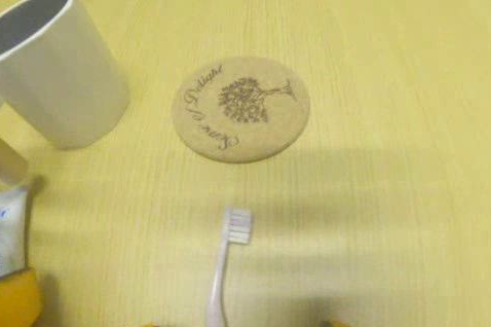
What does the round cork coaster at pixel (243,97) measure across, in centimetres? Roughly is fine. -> About 9 centimetres, judging by the image.
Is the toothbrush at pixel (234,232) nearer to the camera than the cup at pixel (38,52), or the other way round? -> Looks like the cup.
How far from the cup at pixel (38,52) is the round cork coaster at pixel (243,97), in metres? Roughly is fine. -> Looks like 0.13 metres.
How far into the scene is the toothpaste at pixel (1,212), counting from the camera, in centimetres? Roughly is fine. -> About 18 centimetres.
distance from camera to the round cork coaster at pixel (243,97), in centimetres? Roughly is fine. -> About 21 centimetres from the camera.
